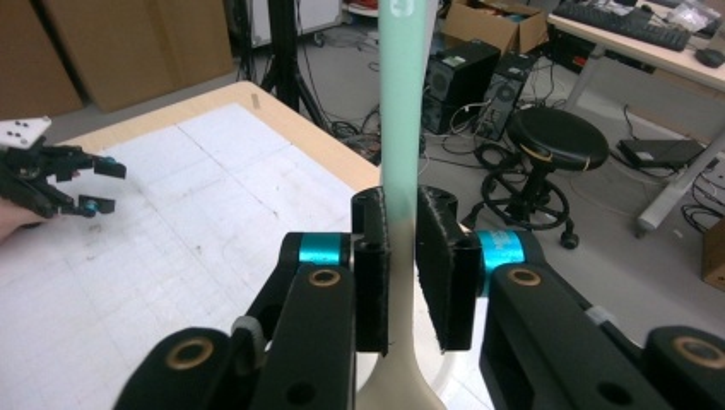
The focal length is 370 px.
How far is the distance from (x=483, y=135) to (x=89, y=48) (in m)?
1.895

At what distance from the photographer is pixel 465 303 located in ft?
0.251

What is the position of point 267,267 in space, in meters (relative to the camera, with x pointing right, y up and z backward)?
(-0.127, -0.085, -0.502)

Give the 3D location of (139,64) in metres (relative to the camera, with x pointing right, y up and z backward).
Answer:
(-1.094, 0.692, -1.814)

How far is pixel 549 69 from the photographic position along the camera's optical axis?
8.695 ft

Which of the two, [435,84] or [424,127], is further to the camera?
[424,127]

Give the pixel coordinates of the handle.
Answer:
(402, 103)

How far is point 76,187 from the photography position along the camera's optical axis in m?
0.579

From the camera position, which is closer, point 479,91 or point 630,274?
point 630,274

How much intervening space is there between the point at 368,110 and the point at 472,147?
1.976 ft

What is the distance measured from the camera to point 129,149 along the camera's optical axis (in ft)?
2.139

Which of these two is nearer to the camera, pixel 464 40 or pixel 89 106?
pixel 89 106

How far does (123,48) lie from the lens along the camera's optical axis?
5.666ft

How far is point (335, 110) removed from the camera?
203.9cm

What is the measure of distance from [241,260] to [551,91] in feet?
8.177

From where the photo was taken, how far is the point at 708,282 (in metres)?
1.414

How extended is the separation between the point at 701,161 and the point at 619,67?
165.4cm

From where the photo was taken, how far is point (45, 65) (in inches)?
62.86
